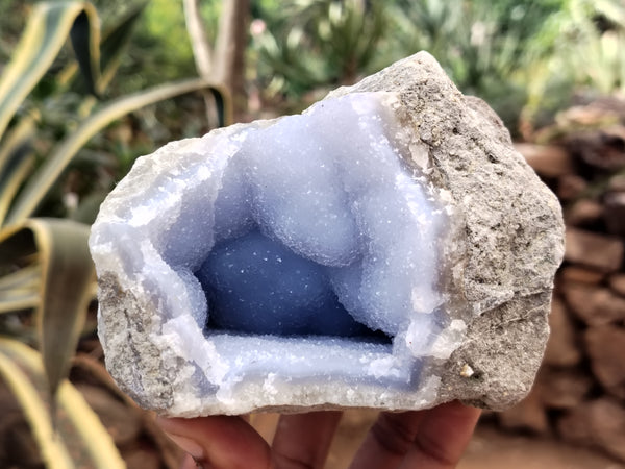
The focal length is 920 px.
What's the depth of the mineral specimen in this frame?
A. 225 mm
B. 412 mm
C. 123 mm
A
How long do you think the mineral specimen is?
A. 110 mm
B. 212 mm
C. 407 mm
A
